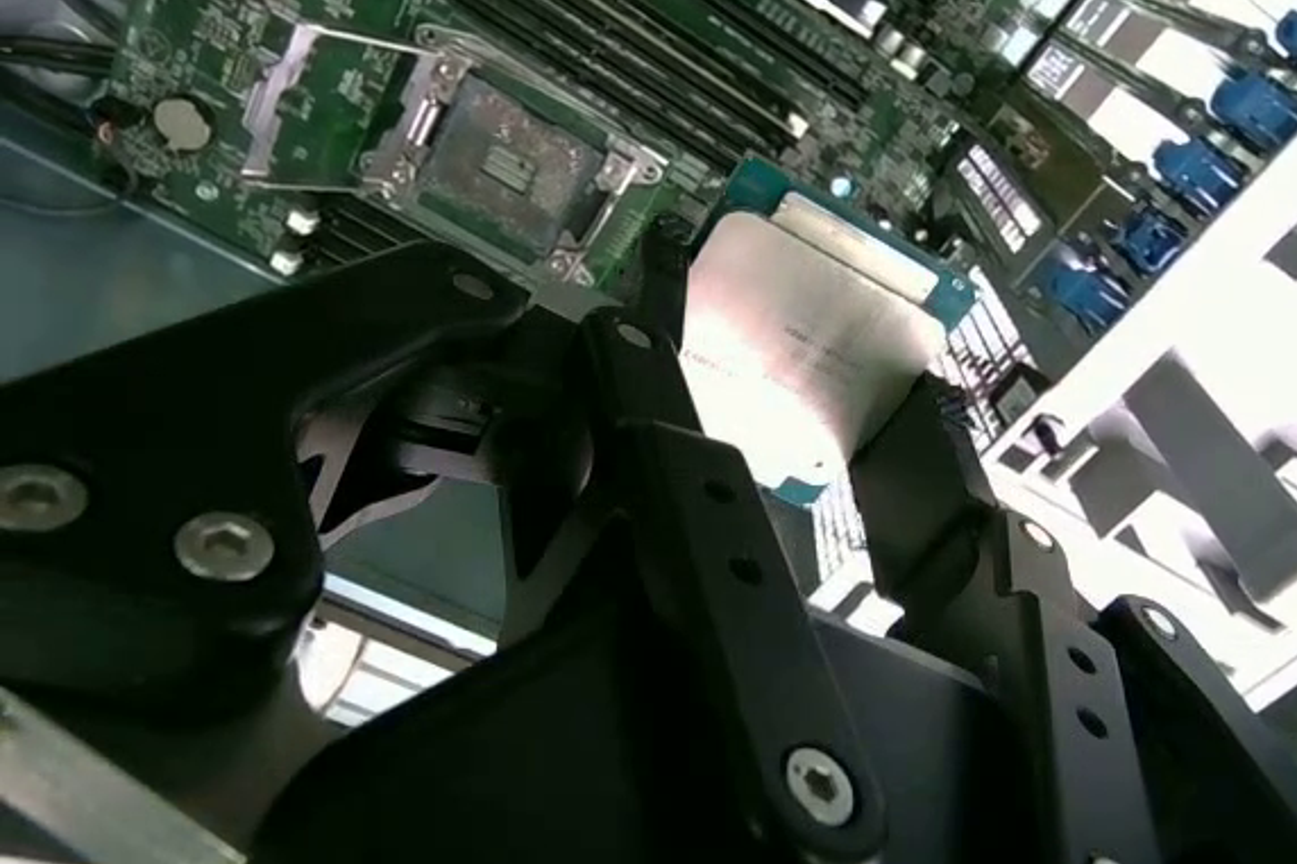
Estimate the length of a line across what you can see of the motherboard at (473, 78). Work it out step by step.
Physical size ≈ 32.6 cm
Opposite edges: (112, 78), (982, 78)
Size in pixels = 982 − 112 = 870 px
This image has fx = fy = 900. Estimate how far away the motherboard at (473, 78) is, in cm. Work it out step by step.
Depth = focal length × physical size / size in pixels = 900 × 32.6 / 870 = 33.7 cm
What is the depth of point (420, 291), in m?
0.099
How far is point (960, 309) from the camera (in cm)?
14.3
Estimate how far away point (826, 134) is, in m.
0.345
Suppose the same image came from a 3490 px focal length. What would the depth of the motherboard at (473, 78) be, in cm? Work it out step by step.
Depth = focal length × physical size / size in pixels = 3490 × 32.6 / 870 = 130.8 cm
